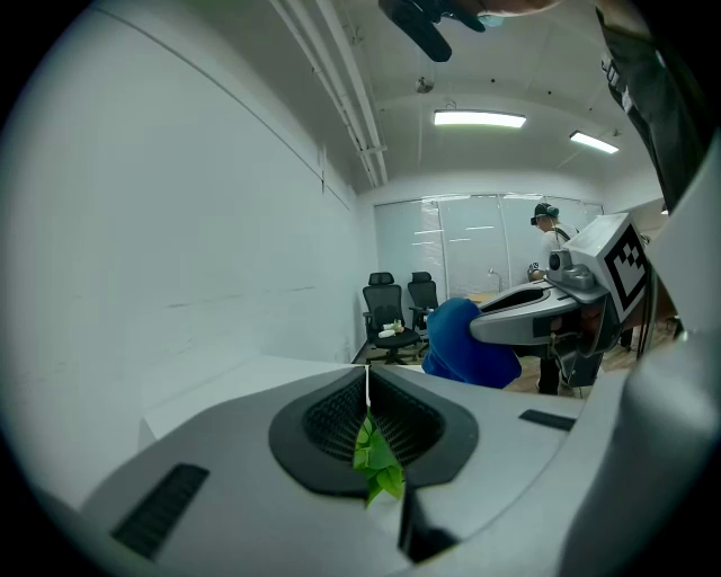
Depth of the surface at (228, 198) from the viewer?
around 24.0 in
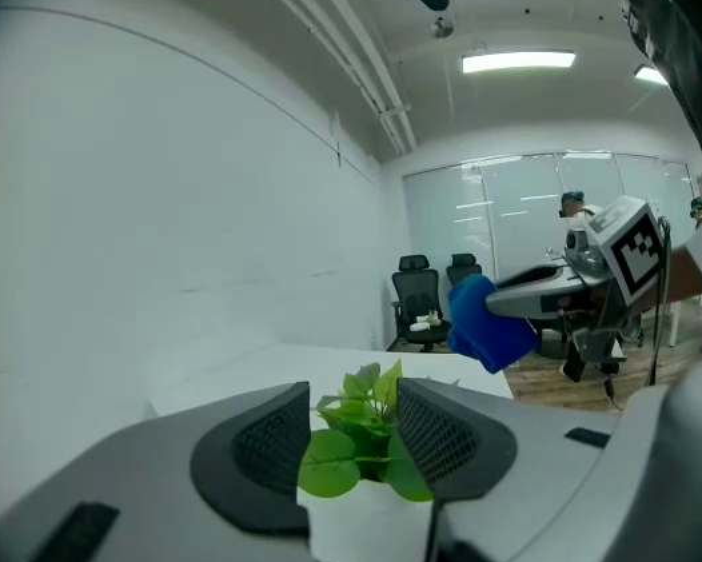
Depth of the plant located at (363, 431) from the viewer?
around 6.4 in
